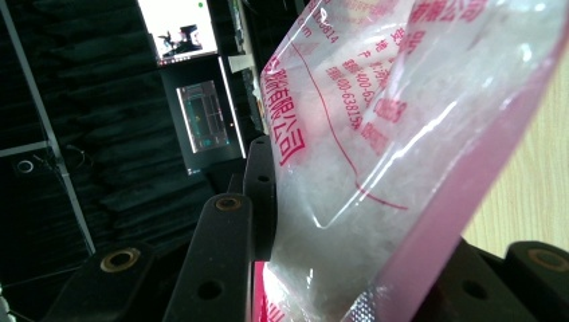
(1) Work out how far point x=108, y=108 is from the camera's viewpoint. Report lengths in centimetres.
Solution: 227.9 centimetres
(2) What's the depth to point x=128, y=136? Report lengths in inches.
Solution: 91.4 inches
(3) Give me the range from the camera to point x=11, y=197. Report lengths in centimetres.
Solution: 234.6 centimetres
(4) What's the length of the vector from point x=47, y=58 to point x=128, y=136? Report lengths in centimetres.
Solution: 81.0 centimetres
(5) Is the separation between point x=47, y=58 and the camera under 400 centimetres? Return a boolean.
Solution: true
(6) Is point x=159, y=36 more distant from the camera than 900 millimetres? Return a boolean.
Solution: true
